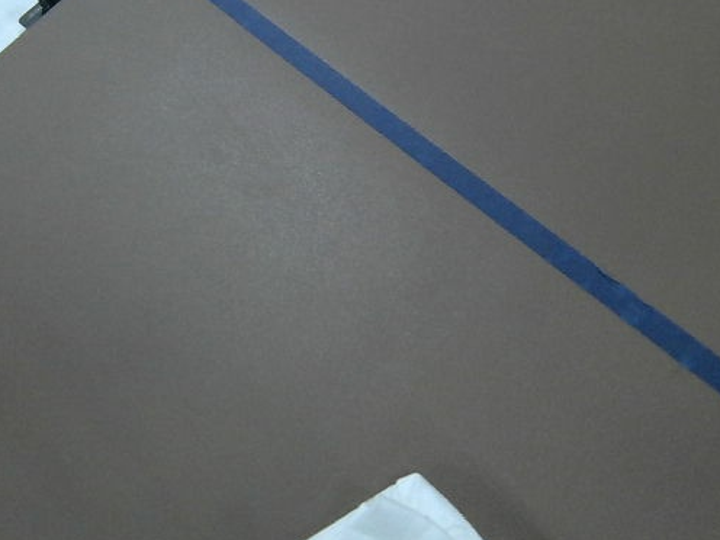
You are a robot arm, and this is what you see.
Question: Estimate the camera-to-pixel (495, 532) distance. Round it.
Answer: 21 centimetres

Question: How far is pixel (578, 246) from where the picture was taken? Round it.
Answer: 24 centimetres

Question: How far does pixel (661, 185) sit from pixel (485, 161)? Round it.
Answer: 6 centimetres

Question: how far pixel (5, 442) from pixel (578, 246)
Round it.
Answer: 22 centimetres

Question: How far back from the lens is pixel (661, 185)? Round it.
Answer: 25 centimetres

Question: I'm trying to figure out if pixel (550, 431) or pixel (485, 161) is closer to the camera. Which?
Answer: Pixel (550, 431)

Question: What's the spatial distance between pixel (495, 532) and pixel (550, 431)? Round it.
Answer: 4 centimetres

